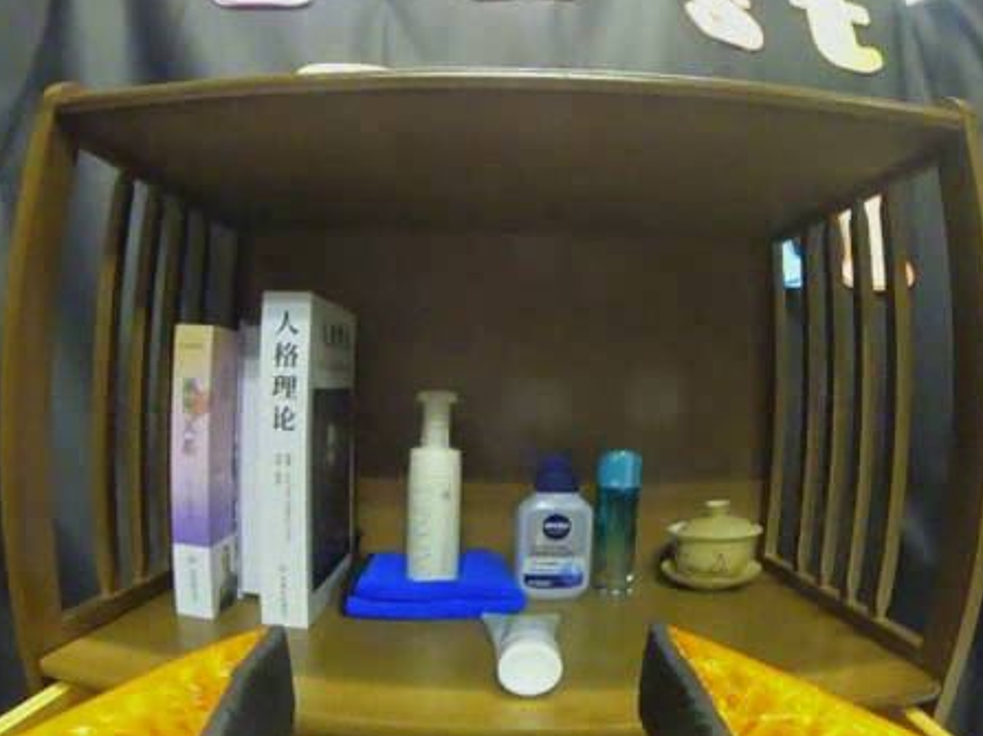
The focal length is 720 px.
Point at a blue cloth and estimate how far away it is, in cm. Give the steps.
Pixel: (480, 592)
Edge pixels: (352, 587), (515, 583)
Apparent size = √((515 − 352)² + (587 − 583)²) = 163 px
Physical size ≈ 12.3 cm
Distance = focal length × physical size / apparent size = 720 × 12.3 / 163 = 54.3 cm
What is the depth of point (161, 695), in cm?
10.7
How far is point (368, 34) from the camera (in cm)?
108.5
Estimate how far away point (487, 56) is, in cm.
108.9
